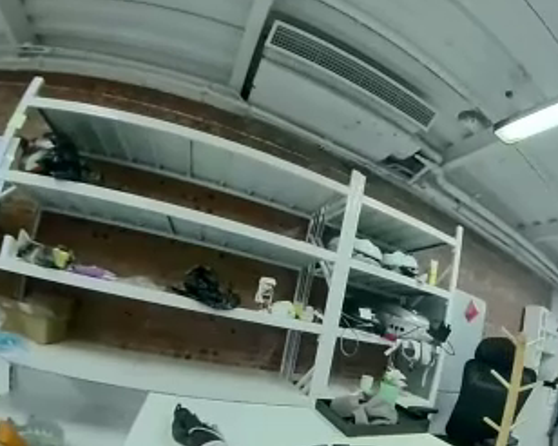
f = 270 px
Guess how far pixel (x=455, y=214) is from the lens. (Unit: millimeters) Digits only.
2755
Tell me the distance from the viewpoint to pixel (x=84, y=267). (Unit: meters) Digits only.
1.193
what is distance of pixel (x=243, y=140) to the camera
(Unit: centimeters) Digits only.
226.5
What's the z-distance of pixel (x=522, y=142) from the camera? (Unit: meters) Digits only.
1.954
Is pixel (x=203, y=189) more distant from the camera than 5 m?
No
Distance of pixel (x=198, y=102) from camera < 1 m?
No
